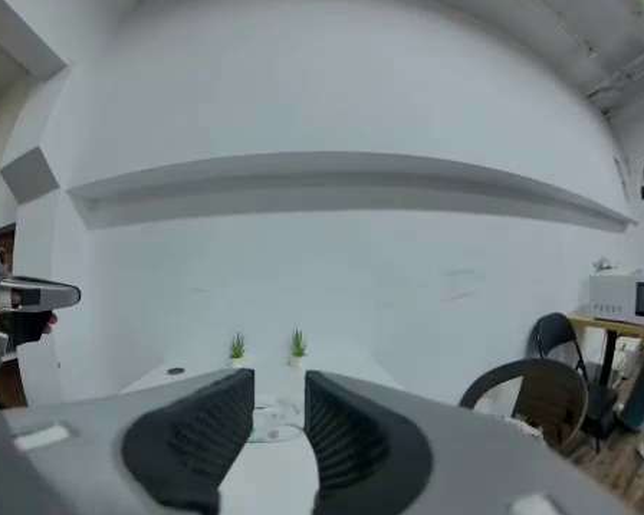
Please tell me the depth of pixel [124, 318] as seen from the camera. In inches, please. 25.8 in.
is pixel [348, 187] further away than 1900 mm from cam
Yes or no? No.
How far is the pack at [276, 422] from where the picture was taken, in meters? 0.349 m.
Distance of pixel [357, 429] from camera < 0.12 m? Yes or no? Yes.
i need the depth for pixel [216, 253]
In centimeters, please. 75.3 cm.
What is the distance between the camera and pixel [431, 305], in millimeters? 874 mm.
